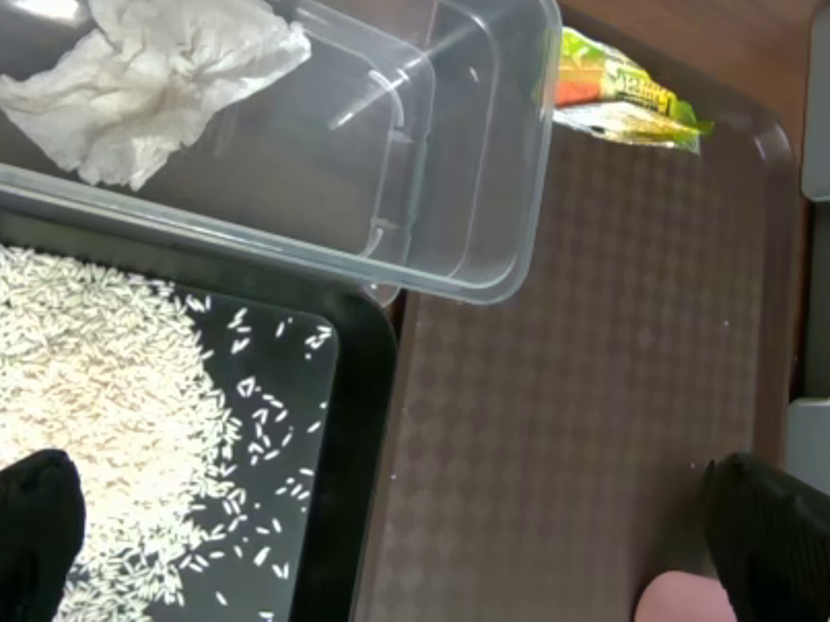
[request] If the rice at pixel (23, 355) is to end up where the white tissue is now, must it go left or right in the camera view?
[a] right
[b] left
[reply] [a]
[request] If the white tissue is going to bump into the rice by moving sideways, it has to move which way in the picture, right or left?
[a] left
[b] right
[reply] [a]
